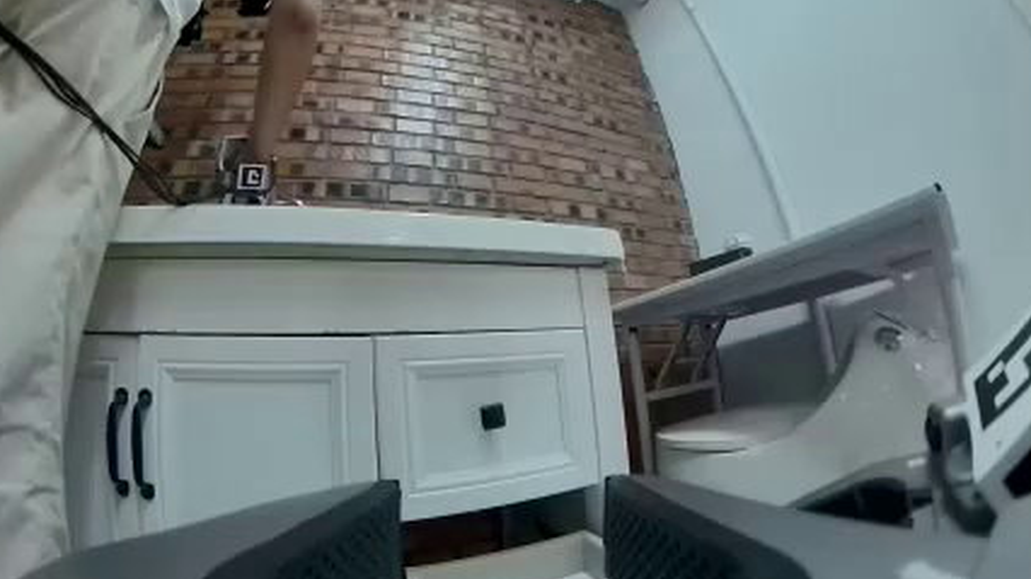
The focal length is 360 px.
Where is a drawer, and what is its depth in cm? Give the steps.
Location: (482, 417)
Edges: (482, 334), (490, 504)
Apparent span = sqrt((490 - 482)^2 + (504 - 334)^2) = 170 px
Real span ≈ 21.2 cm
Depth = focal length * real span / apparent span = 360 * 21.2 / 170 = 44.9 cm
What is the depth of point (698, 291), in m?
0.65
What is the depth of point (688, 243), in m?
1.19
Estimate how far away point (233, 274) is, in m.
0.38
